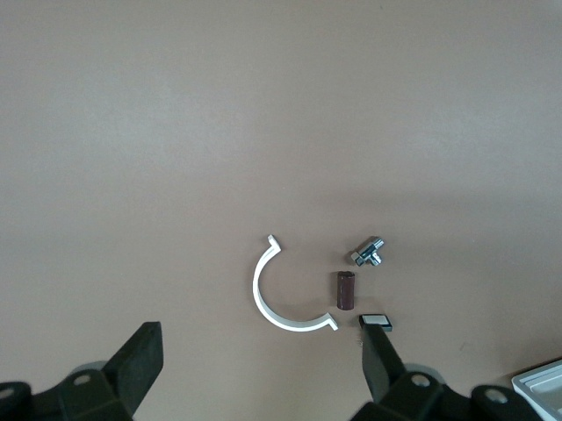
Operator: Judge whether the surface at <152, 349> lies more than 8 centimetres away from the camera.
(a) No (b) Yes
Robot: (b)
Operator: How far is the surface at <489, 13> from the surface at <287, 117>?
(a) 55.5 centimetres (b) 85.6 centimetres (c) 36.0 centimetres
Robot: (c)
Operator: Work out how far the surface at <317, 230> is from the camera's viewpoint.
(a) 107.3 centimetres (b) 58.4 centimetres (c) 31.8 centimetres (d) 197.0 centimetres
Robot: (b)
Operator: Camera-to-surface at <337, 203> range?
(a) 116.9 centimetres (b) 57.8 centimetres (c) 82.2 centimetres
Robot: (b)
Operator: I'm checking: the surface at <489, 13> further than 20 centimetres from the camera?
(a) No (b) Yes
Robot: (b)
